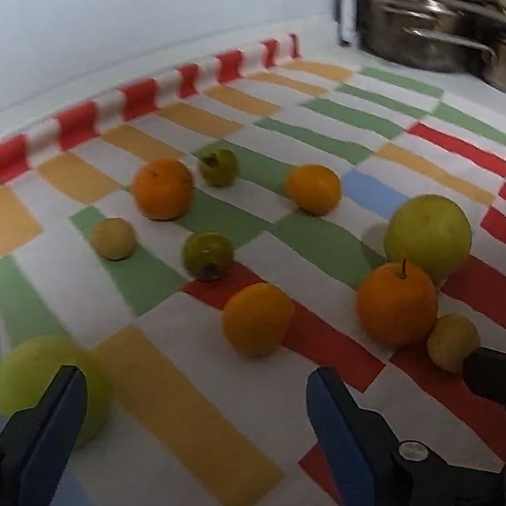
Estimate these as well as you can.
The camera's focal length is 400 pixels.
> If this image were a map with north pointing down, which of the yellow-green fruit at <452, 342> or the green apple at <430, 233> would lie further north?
the yellow-green fruit
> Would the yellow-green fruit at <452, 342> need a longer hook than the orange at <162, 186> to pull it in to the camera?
no
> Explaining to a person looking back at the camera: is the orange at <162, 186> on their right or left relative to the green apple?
right
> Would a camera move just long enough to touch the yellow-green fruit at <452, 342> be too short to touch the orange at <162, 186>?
yes
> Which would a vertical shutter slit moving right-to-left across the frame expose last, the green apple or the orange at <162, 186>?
the orange
